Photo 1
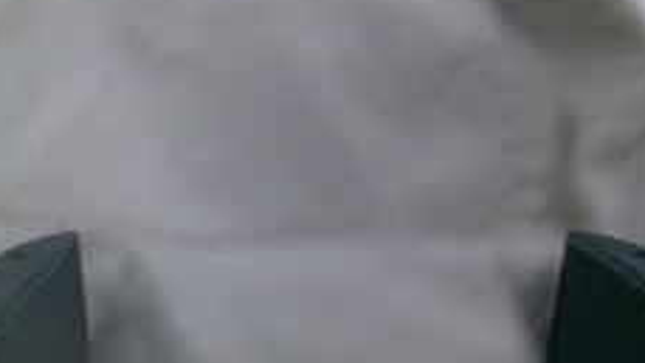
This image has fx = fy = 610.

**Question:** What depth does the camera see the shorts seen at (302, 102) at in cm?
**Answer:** 12.6 centimetres

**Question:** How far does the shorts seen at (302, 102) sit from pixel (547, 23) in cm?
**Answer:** 5.2 centimetres

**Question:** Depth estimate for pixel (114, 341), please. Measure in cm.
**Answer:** 9.4 centimetres

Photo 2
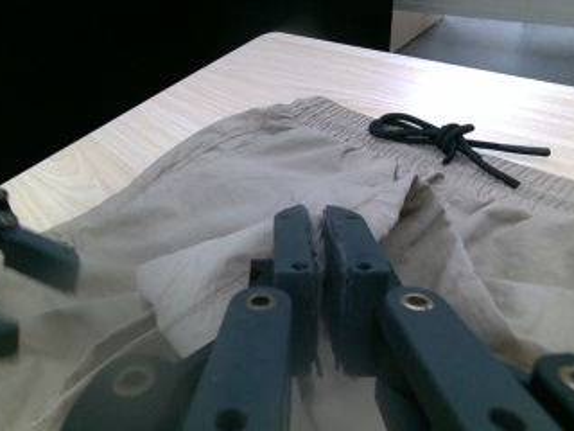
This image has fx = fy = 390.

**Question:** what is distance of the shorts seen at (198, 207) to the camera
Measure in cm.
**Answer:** 32.1 centimetres

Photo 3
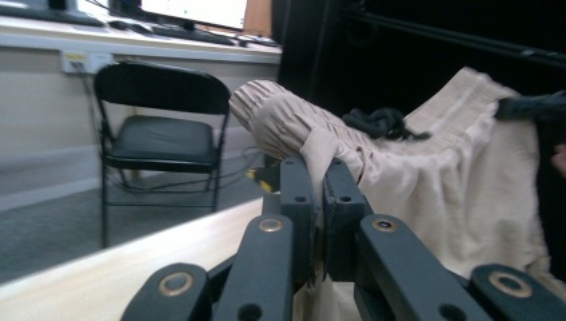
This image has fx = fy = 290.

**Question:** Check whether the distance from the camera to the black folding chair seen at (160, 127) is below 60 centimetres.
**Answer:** no

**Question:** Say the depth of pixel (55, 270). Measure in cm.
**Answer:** 37.1 centimetres

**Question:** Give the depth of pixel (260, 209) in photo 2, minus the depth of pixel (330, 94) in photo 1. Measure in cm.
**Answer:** 17.0 centimetres

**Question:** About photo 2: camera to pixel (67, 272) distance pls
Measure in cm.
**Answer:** 19.0 centimetres

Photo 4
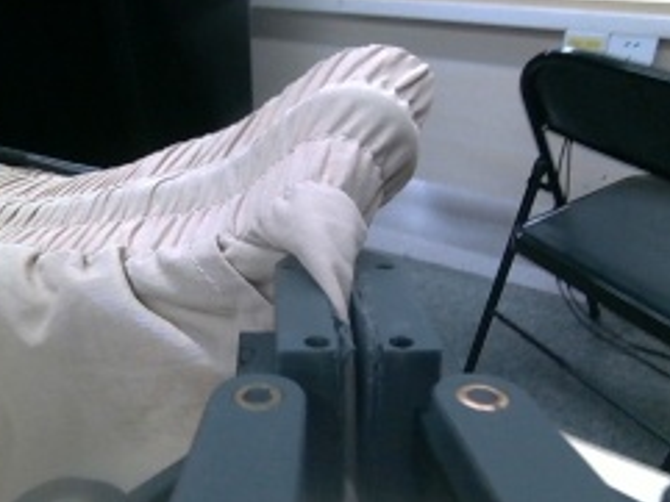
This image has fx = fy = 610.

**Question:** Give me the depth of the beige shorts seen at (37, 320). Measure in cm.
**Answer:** 14.6 centimetres

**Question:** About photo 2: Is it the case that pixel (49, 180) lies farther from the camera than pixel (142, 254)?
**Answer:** yes

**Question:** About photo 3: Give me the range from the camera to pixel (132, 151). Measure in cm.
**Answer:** 108.9 centimetres

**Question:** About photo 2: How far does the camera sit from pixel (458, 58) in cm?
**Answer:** 173.0 centimetres

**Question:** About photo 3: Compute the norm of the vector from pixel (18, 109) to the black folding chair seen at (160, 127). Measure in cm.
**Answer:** 53.9 centimetres

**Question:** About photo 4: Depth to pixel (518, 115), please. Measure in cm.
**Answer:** 152.9 centimetres

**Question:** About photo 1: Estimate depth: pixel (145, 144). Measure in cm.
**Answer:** 12.2 centimetres

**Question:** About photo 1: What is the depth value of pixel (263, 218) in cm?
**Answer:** 11.3 centimetres

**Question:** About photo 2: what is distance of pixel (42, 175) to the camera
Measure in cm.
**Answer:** 42.2 centimetres

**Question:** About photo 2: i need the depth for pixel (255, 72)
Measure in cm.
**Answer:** 49.4 centimetres

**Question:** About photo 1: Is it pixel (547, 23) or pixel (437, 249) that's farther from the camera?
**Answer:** pixel (547, 23)

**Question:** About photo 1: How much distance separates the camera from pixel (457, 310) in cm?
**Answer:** 9.8 centimetres

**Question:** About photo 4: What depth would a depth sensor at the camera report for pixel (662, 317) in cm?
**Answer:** 97.3 centimetres

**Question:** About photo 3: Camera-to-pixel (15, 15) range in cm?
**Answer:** 119.6 centimetres

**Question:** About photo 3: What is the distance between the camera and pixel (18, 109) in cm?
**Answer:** 115.7 centimetres

